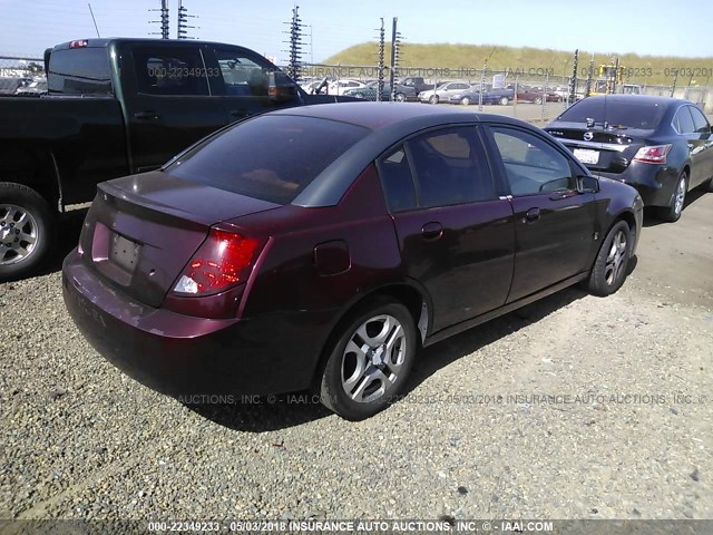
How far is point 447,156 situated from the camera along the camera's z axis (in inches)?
140

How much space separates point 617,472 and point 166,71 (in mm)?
5314

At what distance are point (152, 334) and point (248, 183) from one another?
940mm

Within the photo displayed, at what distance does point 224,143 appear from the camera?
3656 millimetres

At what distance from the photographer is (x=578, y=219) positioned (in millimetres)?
4480

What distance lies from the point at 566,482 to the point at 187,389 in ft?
5.90

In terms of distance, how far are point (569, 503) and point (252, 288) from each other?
5.58 feet

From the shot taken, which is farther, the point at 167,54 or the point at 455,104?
the point at 455,104

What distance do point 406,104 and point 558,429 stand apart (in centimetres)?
219

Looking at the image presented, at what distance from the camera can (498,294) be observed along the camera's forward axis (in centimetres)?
387

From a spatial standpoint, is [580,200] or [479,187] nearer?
[479,187]

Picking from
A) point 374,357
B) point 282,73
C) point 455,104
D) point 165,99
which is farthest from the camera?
point 455,104

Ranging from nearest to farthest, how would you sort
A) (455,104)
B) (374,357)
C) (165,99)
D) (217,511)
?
1. (217,511)
2. (374,357)
3. (165,99)
4. (455,104)

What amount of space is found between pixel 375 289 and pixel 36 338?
2.38 metres

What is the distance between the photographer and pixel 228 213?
8.96ft

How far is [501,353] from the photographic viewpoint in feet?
13.4

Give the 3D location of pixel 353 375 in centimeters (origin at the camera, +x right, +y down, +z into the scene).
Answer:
(-1, 56, 314)

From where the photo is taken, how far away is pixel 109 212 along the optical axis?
3.13 metres

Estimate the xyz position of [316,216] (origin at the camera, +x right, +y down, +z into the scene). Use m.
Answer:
(-0.18, -0.24, 2.81)

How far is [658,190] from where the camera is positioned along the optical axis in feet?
24.3

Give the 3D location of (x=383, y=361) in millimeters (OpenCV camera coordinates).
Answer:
(146, 503, 3238)

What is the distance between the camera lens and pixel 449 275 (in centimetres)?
342

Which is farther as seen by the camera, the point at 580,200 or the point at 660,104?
the point at 660,104
